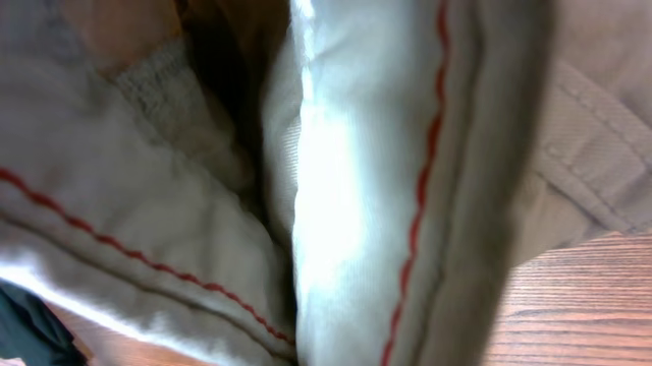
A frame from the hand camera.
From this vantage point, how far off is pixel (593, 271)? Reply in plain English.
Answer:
The depth is 8.1 in.
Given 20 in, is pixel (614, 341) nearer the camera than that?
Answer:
yes
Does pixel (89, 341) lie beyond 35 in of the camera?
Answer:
no
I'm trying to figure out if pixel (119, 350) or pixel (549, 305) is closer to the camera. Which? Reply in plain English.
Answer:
Pixel (549, 305) is nearer.
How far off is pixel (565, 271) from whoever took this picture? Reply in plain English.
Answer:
8.3 in.
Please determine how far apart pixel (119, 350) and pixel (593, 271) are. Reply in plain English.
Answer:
Approximately 23.5 in.
